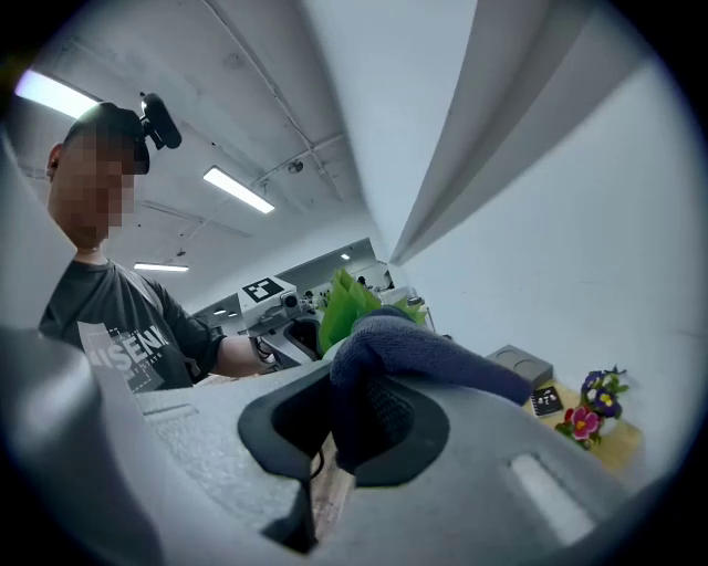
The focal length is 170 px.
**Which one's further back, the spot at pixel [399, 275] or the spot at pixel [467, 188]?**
The spot at pixel [399, 275], it's more distant.

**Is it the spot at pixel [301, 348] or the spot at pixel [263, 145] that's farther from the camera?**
I think the spot at pixel [263, 145].

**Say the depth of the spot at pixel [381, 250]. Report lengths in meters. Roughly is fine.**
It's roughly 3.2 m from the lens.

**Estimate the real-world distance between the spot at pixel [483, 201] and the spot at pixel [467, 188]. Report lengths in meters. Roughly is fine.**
~0.1 m

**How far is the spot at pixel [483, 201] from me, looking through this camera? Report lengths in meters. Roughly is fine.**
That's 0.4 m.

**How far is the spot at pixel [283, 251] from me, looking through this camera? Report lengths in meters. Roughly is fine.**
The camera is 3.5 m from the spot at pixel [283, 251].

